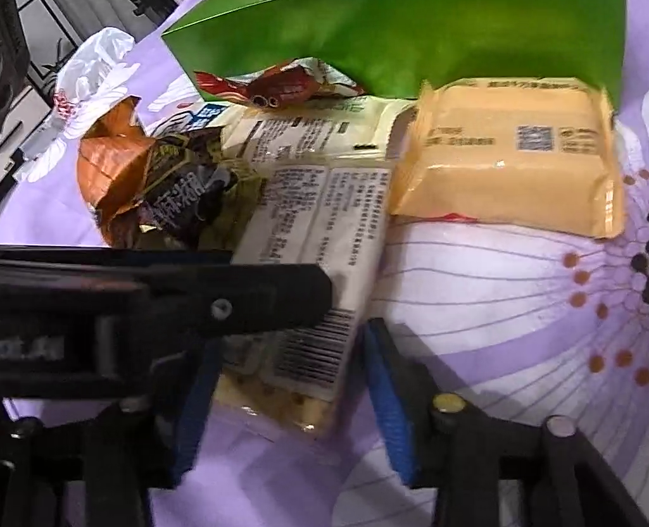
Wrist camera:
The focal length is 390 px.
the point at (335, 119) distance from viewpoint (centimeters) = 18
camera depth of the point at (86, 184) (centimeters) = 19
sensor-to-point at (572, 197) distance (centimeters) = 11
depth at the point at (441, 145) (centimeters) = 13
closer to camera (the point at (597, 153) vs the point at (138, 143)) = point at (597, 153)
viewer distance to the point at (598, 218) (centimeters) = 10
